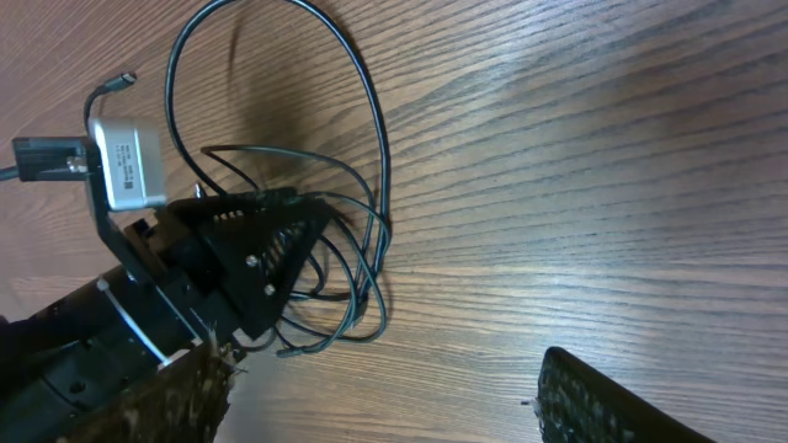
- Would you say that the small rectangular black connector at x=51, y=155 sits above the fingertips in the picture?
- Yes
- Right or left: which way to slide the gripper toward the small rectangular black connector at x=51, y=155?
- Left
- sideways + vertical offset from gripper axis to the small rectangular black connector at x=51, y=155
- Left: 14.3 cm; up: 2.6 cm
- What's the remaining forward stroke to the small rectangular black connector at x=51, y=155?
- 8.9 cm
